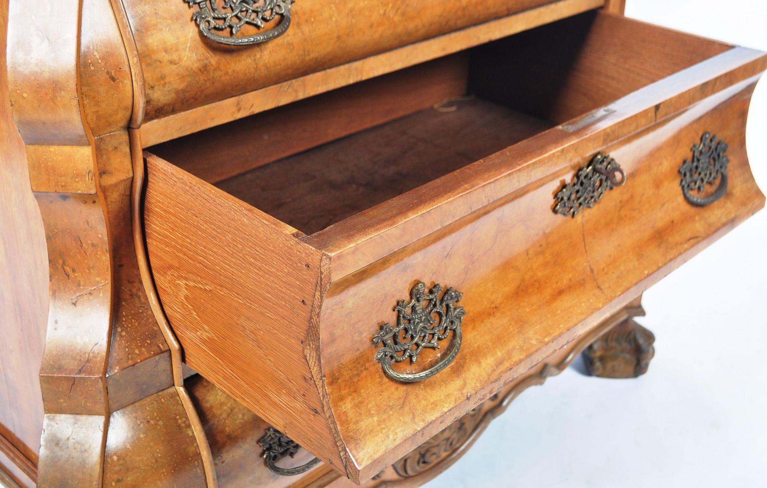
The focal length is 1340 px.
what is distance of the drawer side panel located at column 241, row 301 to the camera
It's about 1.33 m away.
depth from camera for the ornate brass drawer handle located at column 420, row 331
1.38 m or so.
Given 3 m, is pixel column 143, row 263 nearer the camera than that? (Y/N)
Y
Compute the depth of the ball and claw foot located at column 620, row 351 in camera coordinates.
Depth: 2.23 m.
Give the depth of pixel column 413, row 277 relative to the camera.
1.35 m, roughly.
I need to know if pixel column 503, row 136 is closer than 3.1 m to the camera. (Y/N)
Y
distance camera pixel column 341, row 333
Maybe 1.30 m.
